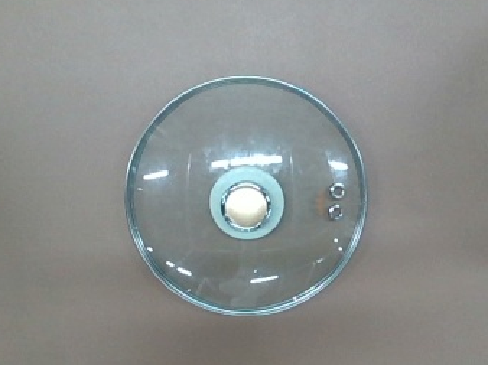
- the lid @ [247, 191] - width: 24 cm
